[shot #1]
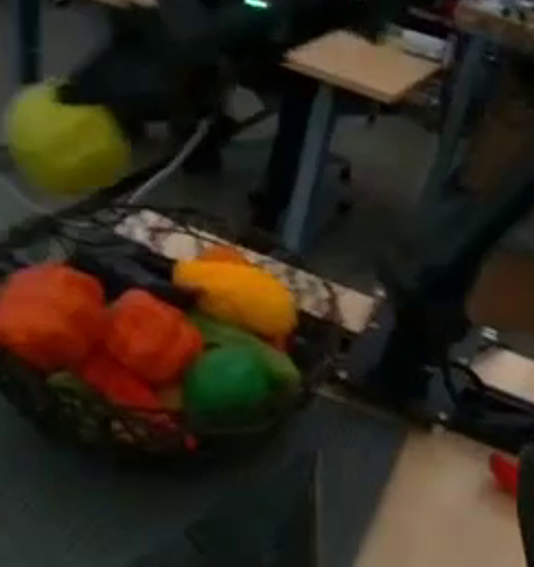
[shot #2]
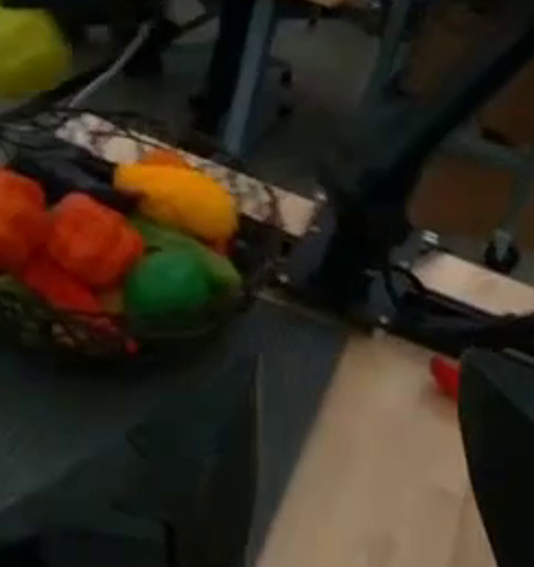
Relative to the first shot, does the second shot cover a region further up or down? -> Down.
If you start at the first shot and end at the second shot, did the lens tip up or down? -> Down.
